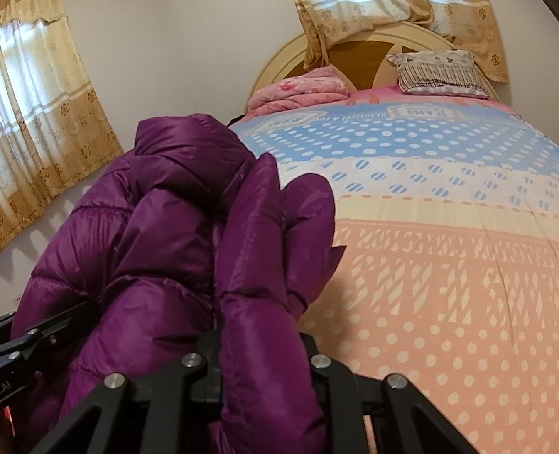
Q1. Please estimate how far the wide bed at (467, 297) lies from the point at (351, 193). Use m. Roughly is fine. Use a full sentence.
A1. Between the wide bed at (467, 297) and the point at (351, 193), the distance is 0.25 m.

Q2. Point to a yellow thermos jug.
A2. No yellow thermos jug in view, so I can't say.

